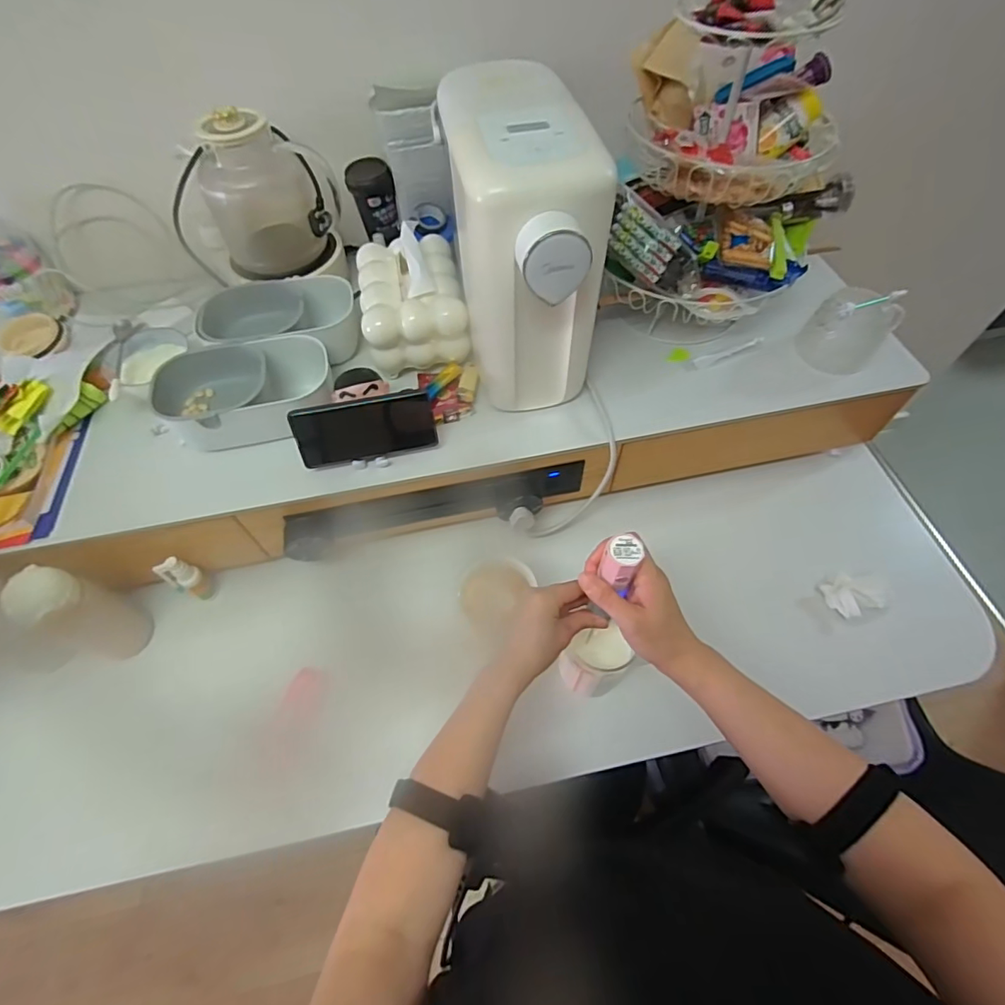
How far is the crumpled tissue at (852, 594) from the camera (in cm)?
68.7
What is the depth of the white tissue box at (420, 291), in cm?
70.7
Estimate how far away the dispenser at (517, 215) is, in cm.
59.4
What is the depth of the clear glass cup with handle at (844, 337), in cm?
69.0
